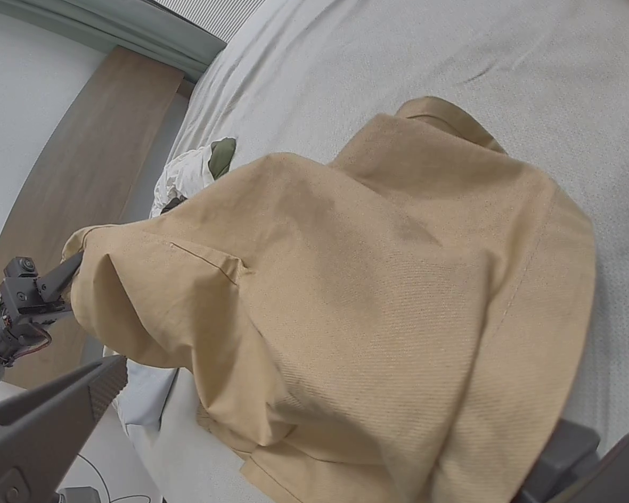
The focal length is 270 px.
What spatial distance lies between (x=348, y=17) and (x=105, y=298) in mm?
431

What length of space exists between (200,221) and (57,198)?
0.953 m

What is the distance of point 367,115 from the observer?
237 mm

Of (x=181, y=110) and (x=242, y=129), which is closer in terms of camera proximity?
(x=242, y=129)

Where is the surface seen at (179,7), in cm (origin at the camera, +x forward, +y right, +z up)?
(85.2, -55.8, 110.1)

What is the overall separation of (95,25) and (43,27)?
33.9 cm

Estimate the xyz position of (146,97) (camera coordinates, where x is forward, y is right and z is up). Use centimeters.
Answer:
(95.2, -72.5, 68.4)

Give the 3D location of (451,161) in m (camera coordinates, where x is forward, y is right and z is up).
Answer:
(0.130, 0.070, 0.043)

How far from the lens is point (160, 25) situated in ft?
2.712

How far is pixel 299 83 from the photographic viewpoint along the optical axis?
353 mm

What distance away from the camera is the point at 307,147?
29.6 cm

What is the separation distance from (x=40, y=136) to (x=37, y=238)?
43.4cm

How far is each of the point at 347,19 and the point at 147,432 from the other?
72.0cm

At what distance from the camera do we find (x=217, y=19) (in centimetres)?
93.5

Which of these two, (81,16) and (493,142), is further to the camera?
(81,16)

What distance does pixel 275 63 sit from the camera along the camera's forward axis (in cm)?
44.2

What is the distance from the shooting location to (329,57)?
312mm

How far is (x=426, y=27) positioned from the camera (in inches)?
7.98

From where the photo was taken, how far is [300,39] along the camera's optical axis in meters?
0.390

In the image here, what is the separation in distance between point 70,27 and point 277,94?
1.340m

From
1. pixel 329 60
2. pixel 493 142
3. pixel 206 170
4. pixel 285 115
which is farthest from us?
pixel 206 170

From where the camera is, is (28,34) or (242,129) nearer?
(242,129)

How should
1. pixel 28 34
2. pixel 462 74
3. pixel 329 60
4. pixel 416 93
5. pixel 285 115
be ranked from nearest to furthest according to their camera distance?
pixel 462 74 → pixel 416 93 → pixel 329 60 → pixel 285 115 → pixel 28 34
